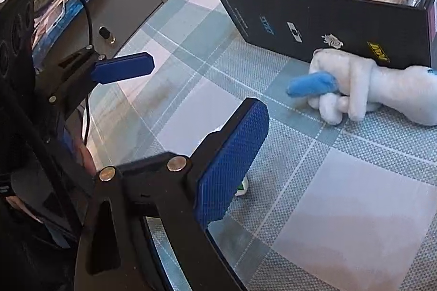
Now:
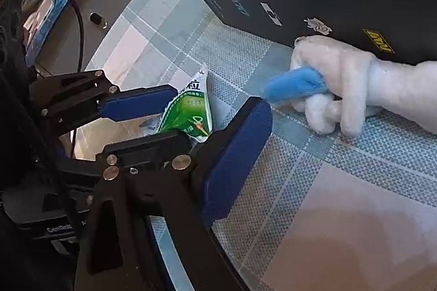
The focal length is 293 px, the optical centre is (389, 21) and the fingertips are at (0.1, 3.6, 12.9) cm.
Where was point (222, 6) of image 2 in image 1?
[249, 26]
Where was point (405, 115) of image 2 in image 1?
[396, 108]
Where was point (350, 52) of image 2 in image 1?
[357, 59]
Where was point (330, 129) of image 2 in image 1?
[339, 119]
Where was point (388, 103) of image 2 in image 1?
[384, 98]
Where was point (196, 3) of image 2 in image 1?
[219, 23]
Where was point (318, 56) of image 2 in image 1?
[332, 63]
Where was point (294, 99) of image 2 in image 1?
[311, 96]
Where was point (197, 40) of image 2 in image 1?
[220, 55]
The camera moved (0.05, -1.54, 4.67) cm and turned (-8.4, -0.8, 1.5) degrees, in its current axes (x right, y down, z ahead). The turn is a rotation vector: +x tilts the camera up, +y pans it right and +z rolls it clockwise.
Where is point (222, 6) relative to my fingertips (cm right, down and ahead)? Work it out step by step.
Same point in image 1: (249, 26)
Lens distortion: too large to triangulate
Estimated depth: about 17.3 cm
Right of the camera: about -11.2 cm
Down from the camera: about -1.0 cm
Offset = (right, down, depth) - fingertips = (-11.2, -1.0, 17.3) - (0.1, 3.6, 12.9) = (-11.3, -4.6, 4.4) cm
Would the fingertips close on that exact spot? no
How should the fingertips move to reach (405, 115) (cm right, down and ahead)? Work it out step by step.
Same point in image 1: (396, 108)
Lens distortion: small
Corrected for the turn = (396, 108) rotated by (8.4, 0.8, -1.5) degrees = (401, 63)
Parallax in y = 63 - 115 = -52 px
Pixels from centre = 63 - 21 = 42 px
Depth = (focal length * move down - pixels from centre * move ahead) / parallax = (293 * (-1.54) - 42 * 4.67) / (-52) = (-451.22 - 196.14) / (-52) = -647.36 / (-52) = 12.4 cm
Right of the camera = (x - centre x) * depth / focal length = (405 - 389) * 12.4 / 293 = 0.7 cm
Down from the camera = (y - centre y) * depth / focal length = (115 - 21) * 12.4 / 293 = 4.0 cm
Offset = (right, down, depth) - fingertips = (0.7, 4.0, 12.4) - (0.1, 3.6, 12.9) = (0.6, 0.4, -0.5) cm
Would the fingertips close on that exact spot? yes
